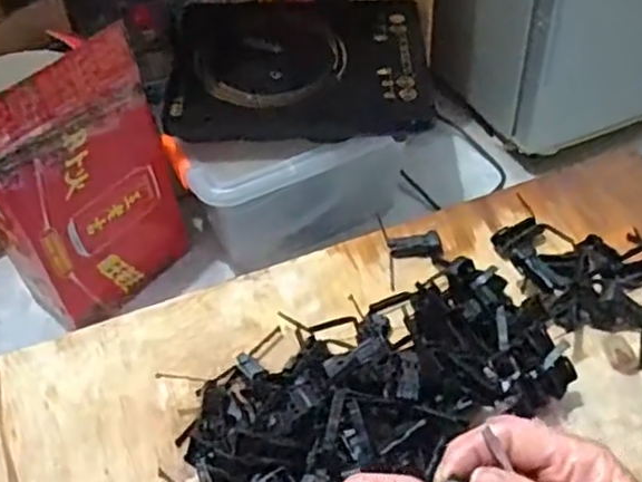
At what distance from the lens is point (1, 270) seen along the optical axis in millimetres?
1051

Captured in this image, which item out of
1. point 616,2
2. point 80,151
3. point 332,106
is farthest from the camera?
point 616,2

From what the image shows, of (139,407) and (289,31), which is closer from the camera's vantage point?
(139,407)

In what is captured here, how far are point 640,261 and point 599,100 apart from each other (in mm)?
713

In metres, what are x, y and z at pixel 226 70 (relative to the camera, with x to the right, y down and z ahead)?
(-0.125, -0.226, 0.958)

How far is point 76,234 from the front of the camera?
88.0cm

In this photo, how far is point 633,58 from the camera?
121.1 cm

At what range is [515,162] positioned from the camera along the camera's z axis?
116.4 cm

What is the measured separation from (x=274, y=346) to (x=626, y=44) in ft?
3.076

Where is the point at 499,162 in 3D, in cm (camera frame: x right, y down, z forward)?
(29.0, -12.7, 116.9)

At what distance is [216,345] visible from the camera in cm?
59.0

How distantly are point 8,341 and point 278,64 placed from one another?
531 millimetres

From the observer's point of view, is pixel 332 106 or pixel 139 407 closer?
pixel 139 407

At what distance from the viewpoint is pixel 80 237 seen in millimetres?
887

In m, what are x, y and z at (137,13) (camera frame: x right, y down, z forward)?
(-0.262, -0.324, 1.031)

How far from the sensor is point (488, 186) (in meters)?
1.135

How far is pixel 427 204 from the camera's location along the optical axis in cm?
110.3

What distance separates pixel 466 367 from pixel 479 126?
2.477ft

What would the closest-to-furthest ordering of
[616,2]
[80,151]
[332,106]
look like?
[80,151] → [332,106] → [616,2]

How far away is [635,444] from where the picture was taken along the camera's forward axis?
20.44 inches

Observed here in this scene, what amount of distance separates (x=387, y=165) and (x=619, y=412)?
0.629m

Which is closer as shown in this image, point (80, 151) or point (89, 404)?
point (89, 404)

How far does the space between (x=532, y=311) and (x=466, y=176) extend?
0.621 meters
